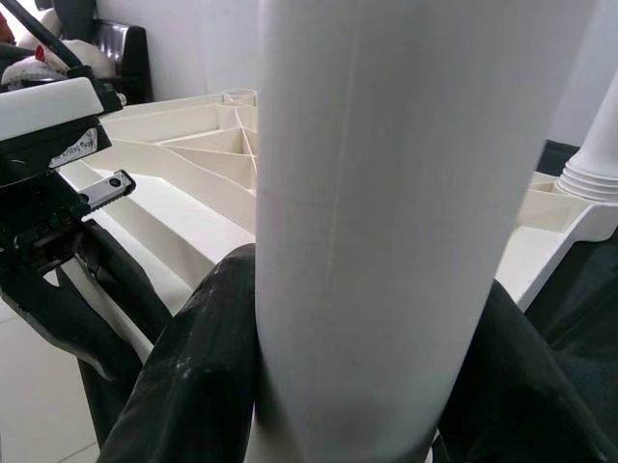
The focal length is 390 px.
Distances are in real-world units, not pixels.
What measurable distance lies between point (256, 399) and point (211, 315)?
1.8 centimetres

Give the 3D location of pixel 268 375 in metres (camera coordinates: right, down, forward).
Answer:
(-0.006, 0.024, 0.061)

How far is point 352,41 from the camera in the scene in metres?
0.05

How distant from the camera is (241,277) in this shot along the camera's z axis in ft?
0.23

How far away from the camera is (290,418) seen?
0.06 m

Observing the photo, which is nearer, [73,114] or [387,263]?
[387,263]

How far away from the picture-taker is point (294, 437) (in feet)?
0.20

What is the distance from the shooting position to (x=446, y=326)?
55 mm

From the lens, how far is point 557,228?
0.35 m

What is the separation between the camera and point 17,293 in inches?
6.10

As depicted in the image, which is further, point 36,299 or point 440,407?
point 36,299

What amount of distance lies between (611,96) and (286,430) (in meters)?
0.38

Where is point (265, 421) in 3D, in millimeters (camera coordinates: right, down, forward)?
(-7, 33, 65)

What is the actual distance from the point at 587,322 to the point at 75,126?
1.061 feet

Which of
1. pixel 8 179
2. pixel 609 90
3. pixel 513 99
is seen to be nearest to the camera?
pixel 513 99

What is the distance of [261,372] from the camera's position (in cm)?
6.3

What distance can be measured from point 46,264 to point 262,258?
15.6 centimetres

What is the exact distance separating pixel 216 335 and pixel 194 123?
20.46 inches

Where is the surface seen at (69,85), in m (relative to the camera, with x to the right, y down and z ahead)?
(-0.078, -0.046, 0.127)

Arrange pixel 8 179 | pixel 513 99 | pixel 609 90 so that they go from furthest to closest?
1. pixel 609 90
2. pixel 8 179
3. pixel 513 99

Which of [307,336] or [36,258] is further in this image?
[36,258]

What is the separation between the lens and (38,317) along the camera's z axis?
6.18 inches

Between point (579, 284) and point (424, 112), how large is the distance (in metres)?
0.34
